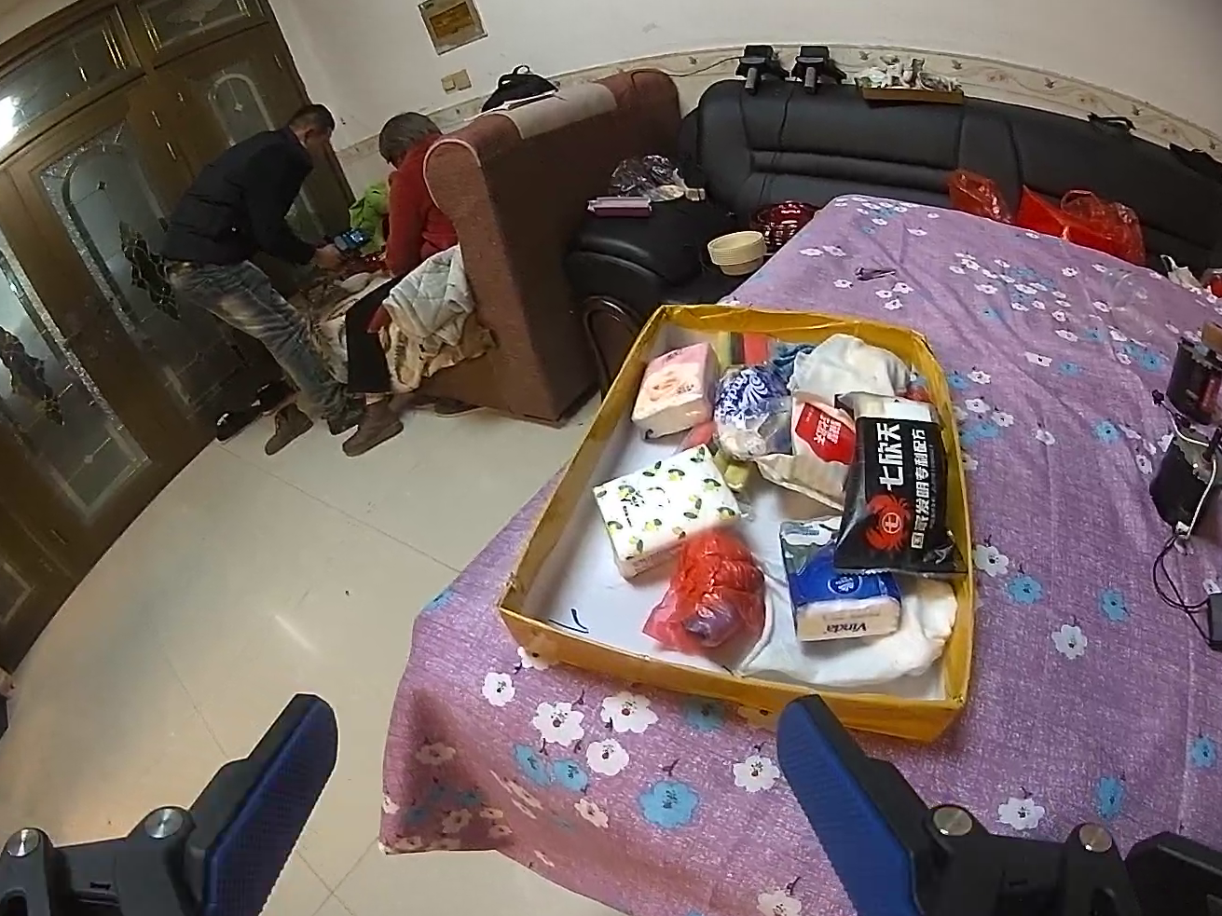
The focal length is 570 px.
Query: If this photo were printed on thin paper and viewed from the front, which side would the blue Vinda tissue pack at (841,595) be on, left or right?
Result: right
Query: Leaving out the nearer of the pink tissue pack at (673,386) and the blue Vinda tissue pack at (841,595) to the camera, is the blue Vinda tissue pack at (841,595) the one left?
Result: no
